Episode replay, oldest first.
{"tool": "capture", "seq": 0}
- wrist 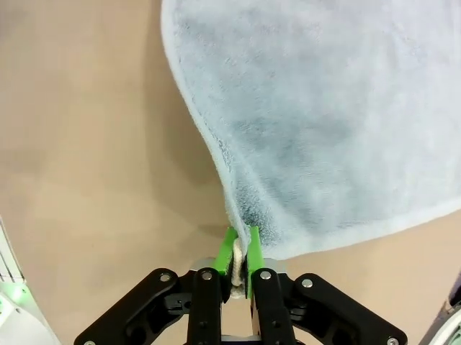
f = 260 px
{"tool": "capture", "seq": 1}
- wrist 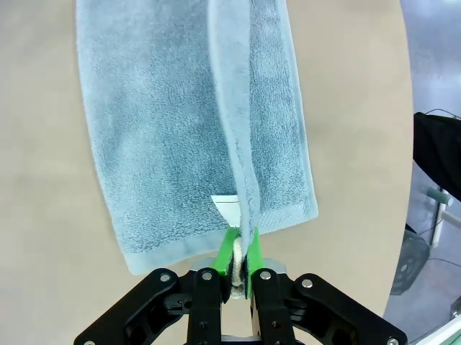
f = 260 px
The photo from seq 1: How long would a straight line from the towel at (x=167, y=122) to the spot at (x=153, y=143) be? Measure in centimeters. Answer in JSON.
{"value_cm": 1.8}

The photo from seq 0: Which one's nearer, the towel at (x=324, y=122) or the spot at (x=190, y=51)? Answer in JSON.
{"value": "spot at (x=190, y=51)"}

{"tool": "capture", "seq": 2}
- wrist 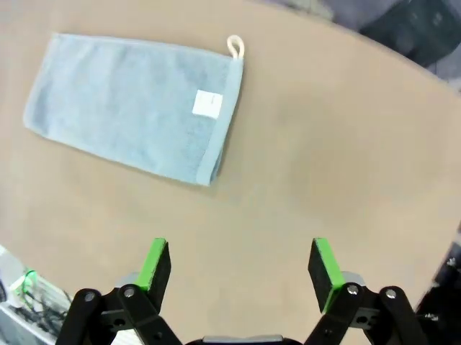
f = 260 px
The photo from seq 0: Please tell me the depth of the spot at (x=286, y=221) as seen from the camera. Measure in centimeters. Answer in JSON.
{"value_cm": 18.6}

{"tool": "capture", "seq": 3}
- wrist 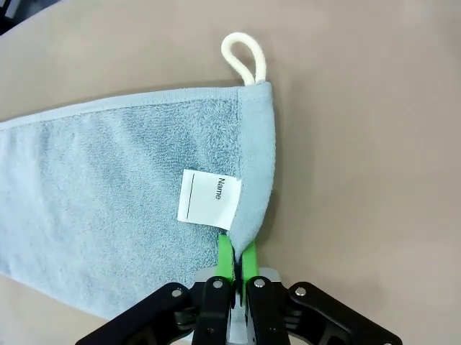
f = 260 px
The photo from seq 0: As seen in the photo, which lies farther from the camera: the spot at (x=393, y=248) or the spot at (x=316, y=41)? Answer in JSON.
{"value": "spot at (x=393, y=248)"}

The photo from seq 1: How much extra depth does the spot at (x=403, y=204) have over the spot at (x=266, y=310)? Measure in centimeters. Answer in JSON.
{"value_cm": 13.9}

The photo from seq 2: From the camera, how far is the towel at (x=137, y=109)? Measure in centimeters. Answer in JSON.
{"value_cm": 34.1}

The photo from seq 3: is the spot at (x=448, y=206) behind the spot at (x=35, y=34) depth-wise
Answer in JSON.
{"value": false}

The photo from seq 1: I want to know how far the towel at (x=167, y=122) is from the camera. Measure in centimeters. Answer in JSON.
{"value_cm": 17.7}

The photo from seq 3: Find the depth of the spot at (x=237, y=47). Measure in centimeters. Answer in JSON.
{"value_cm": 13.8}

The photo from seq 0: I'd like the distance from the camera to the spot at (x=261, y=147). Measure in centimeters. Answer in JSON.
{"value_cm": 16.6}

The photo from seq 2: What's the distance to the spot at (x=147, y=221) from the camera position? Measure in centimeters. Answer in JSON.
{"value_cm": 37.3}

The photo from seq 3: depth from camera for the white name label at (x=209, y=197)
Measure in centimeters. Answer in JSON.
{"value_cm": 14.0}

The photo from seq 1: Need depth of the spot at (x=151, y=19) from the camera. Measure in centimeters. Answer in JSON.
{"value_cm": 15.8}

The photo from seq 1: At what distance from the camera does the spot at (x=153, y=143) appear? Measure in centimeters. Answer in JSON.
{"value_cm": 18.0}

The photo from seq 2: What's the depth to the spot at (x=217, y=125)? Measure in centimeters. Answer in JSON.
{"value_cm": 33.4}

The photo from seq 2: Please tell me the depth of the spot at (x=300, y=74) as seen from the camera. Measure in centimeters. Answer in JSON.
{"value_cm": 31.5}

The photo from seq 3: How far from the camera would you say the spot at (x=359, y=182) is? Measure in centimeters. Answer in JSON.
{"value_cm": 13.9}

